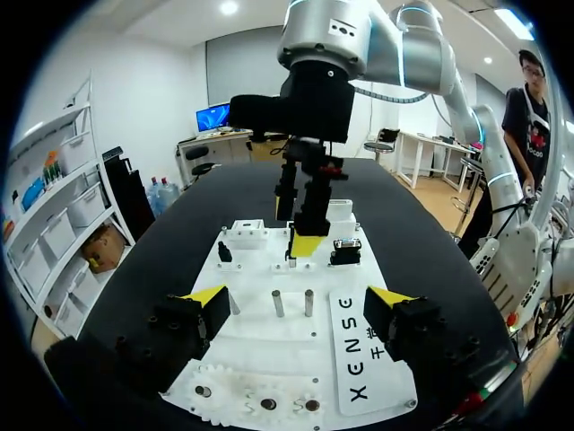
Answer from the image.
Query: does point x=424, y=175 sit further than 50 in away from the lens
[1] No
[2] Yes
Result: 2
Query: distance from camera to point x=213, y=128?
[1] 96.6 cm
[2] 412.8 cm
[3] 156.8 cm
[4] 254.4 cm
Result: 4
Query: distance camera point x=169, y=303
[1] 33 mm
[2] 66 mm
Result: 2
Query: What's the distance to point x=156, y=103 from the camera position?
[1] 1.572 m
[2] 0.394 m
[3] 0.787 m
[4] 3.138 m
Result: 1
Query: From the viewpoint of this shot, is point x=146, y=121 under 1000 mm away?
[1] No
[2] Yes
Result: 1
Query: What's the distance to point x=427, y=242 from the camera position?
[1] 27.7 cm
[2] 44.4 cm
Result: 1
